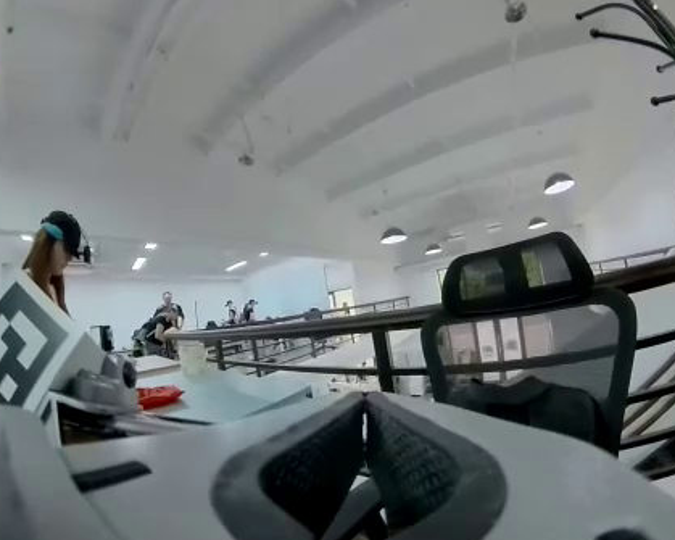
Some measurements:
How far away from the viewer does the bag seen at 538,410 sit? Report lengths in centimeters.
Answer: It's about 21.1 centimeters away.
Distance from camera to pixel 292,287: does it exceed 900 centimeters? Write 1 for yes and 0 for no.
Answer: 0
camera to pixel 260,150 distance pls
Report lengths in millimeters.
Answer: Approximately 3590 millimeters.
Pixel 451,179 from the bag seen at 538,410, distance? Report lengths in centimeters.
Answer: About 489.9 centimeters.
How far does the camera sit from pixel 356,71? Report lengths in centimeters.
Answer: It's 239.9 centimeters away.
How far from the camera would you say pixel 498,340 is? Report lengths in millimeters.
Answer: About 511 millimeters from the camera.
